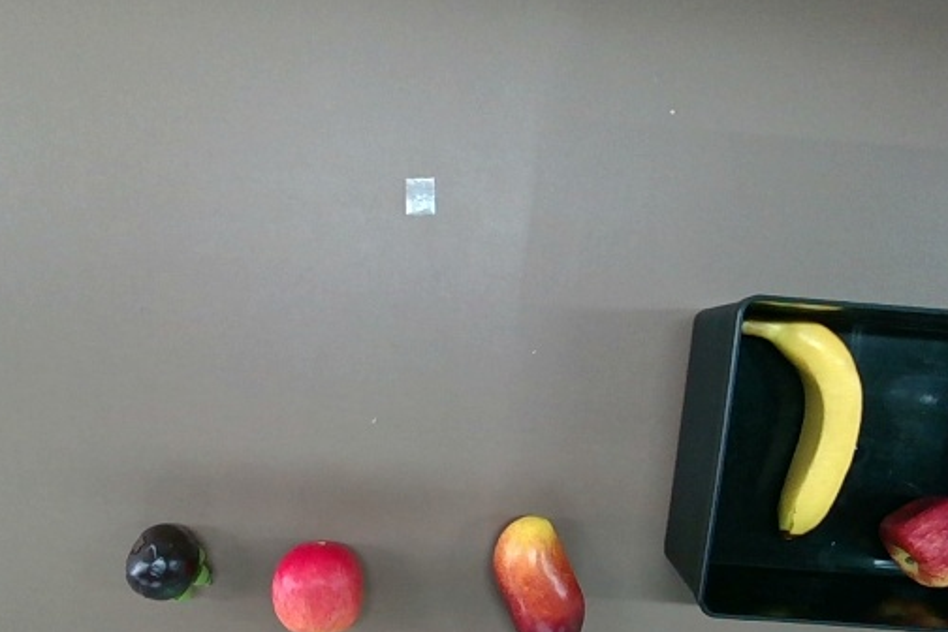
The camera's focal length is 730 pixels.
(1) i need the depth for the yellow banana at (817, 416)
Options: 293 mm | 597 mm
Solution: 597 mm
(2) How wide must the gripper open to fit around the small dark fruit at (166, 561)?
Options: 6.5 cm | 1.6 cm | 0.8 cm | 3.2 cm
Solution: 6.5 cm
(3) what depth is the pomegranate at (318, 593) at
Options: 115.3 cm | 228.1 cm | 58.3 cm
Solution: 58.3 cm
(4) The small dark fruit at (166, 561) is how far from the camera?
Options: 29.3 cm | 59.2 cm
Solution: 59.2 cm
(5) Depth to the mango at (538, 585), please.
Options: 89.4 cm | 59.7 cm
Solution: 59.7 cm
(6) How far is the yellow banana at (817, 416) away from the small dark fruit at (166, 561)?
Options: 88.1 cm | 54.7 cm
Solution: 54.7 cm
